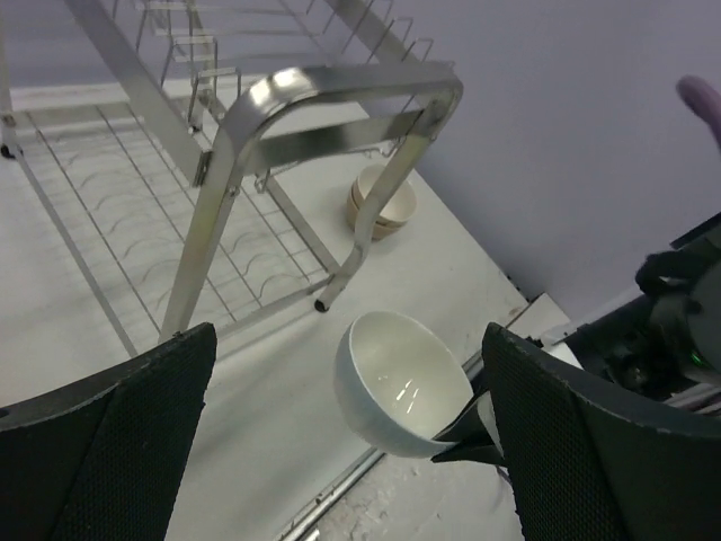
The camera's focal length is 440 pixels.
**Out of the point at [225, 262] and the point at [508, 409], which is closer in?**
The point at [508, 409], by the look of it.

**What's the depth of the point at [322, 438] in this frame?**
Depth: 55.2cm.

**Would you say the point at [187, 306] or the point at [622, 144] is farther from the camera?**
That would be the point at [622, 144].

**What margin of depth does the point at [527, 268] have over the point at [264, 308]?**
37.1cm.

